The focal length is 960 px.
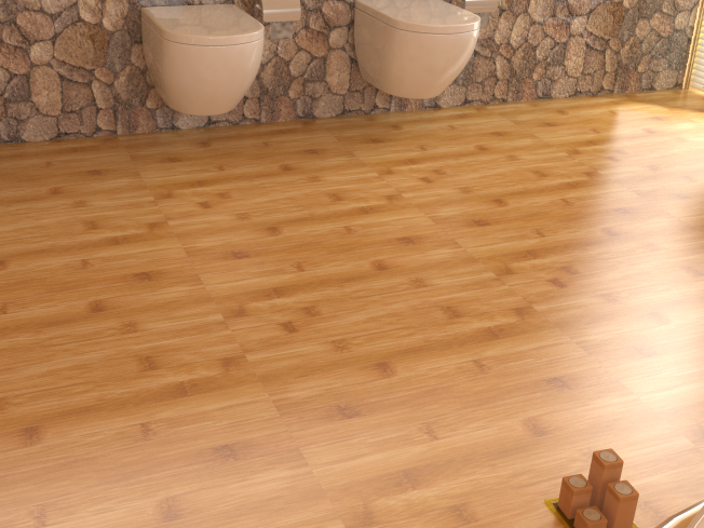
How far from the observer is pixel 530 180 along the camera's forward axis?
11.7 ft

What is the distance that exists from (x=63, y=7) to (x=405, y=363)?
1.97m

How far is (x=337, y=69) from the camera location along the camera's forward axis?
3.98 m

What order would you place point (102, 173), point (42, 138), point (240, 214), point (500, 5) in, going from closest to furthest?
point (240, 214), point (102, 173), point (42, 138), point (500, 5)

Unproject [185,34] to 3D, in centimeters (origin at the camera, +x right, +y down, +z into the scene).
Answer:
(-57, -78, 320)

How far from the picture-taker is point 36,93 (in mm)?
3529

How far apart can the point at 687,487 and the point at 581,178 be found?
176 cm

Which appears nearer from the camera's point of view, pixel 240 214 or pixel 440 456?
pixel 440 456

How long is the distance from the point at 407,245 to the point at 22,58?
162 centimetres

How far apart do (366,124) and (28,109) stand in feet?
4.49

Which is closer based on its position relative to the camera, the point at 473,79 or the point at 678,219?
the point at 678,219

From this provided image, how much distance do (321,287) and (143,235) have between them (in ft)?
2.05

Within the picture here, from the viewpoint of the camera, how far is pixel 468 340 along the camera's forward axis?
2.51 metres

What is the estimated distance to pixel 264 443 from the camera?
81.7 inches

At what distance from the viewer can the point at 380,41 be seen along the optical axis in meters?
3.70

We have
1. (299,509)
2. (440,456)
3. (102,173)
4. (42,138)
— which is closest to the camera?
(299,509)

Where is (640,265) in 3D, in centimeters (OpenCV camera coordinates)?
(88, 0, 297)

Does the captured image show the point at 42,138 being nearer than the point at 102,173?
No

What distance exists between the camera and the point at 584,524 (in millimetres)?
1863

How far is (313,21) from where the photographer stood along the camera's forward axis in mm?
3841

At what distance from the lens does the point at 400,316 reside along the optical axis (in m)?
2.59

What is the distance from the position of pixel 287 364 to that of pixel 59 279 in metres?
0.76

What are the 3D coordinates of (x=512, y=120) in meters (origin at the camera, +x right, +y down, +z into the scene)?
(0.70, -0.63, 4.20)
